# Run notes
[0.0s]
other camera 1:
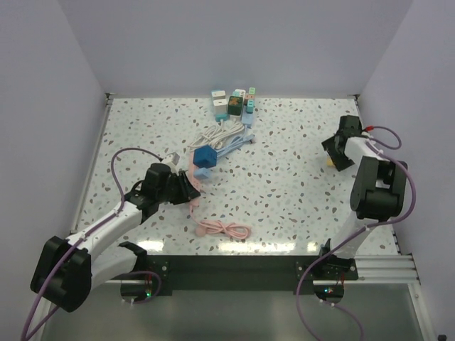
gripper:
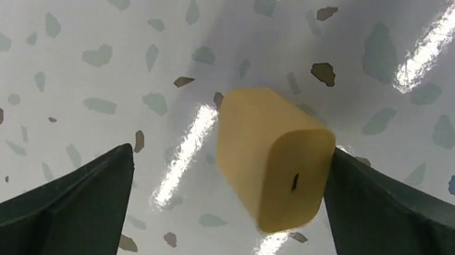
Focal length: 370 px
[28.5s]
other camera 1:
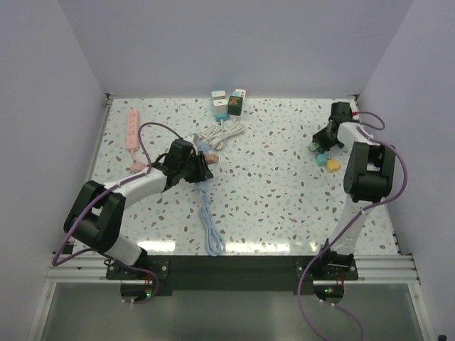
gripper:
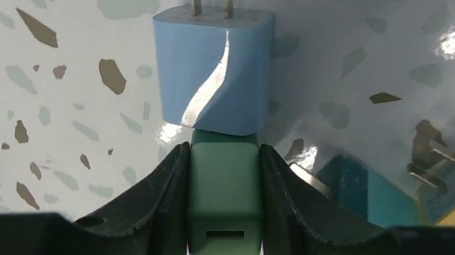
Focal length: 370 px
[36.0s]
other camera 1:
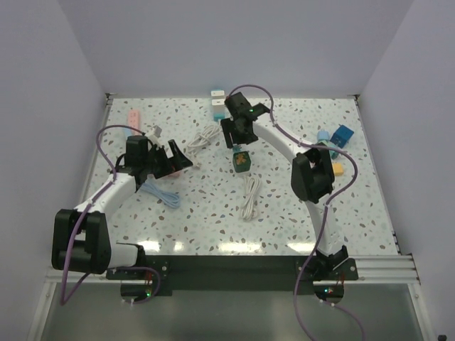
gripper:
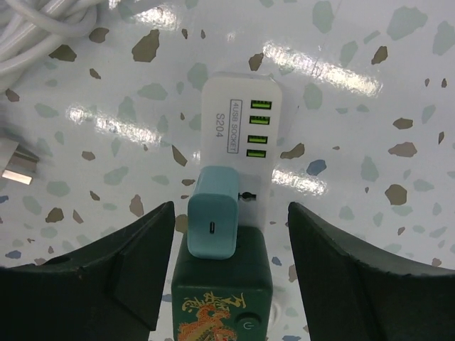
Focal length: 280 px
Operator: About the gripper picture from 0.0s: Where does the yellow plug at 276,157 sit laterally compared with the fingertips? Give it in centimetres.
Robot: 1.7cm right
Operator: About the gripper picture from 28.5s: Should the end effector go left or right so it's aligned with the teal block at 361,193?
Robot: right
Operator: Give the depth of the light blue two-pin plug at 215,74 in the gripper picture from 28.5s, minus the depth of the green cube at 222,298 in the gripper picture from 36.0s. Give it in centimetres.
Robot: -2.3cm
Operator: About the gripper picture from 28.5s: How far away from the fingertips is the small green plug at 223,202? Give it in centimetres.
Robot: 3.4cm
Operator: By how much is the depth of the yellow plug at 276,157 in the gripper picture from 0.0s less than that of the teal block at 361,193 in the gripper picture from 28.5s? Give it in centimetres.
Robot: 2.0cm
